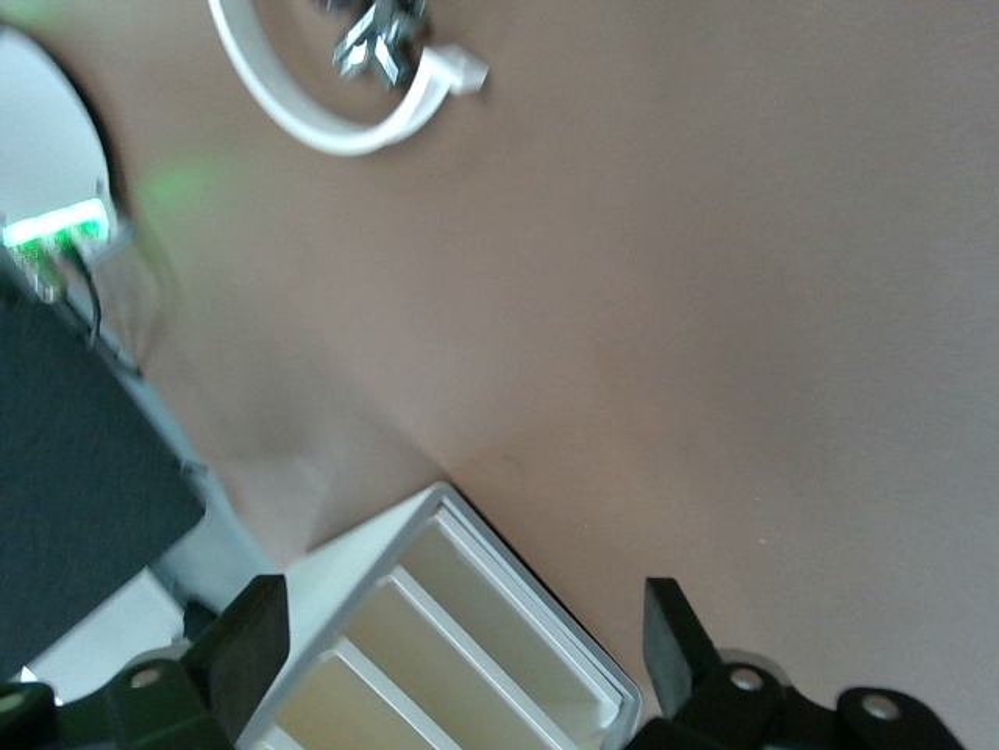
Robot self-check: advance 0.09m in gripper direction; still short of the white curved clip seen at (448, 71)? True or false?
True.
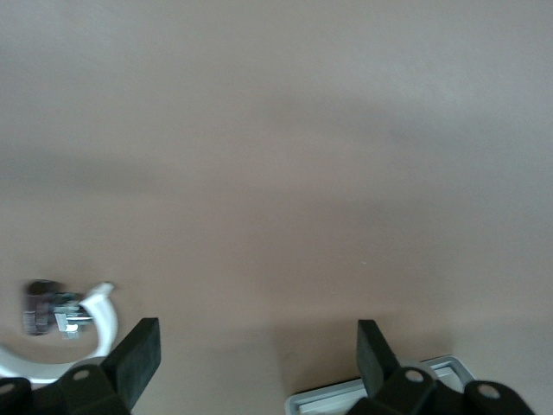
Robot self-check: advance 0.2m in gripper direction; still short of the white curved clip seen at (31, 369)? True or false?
True.
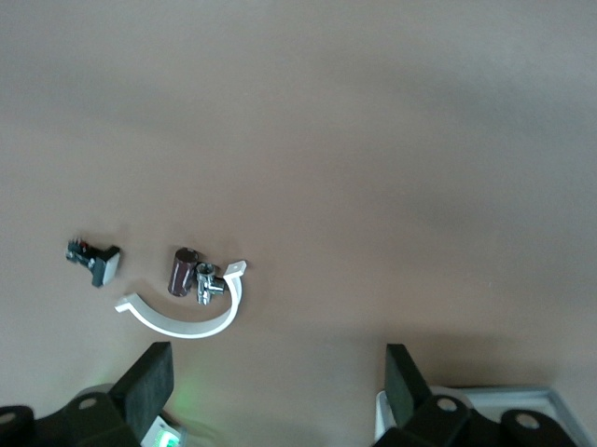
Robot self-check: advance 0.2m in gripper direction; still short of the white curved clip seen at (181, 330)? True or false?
True.
